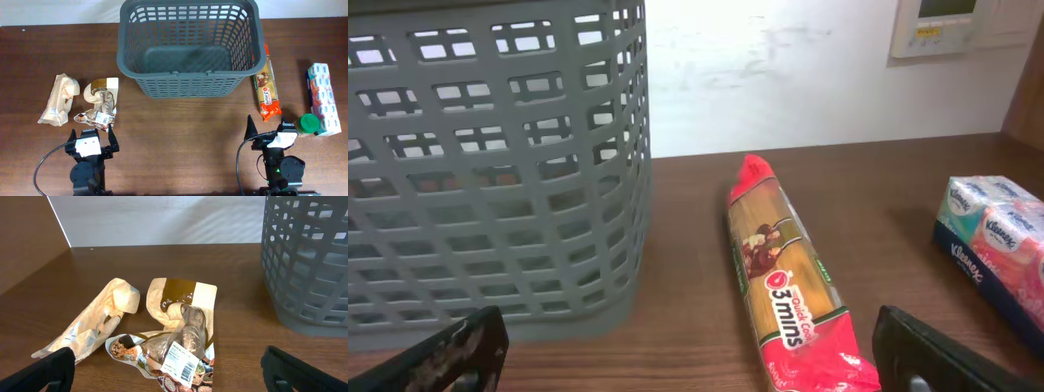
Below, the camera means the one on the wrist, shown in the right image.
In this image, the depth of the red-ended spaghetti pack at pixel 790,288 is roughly 10.7 inches.
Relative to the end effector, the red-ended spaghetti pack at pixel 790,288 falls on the right.
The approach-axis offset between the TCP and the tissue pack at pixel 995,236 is 7.0 inches.
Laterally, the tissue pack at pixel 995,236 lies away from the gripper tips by 9.7 inches right.
